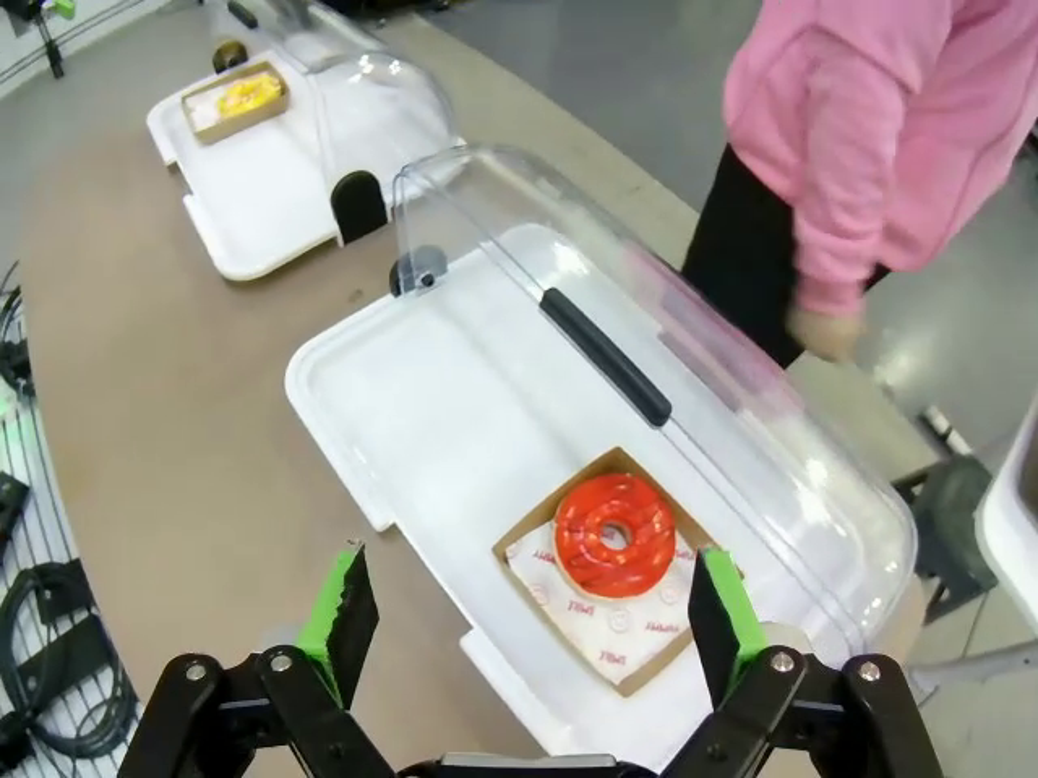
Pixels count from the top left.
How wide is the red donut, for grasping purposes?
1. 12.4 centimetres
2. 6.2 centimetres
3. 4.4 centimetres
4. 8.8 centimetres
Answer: 4. 8.8 centimetres
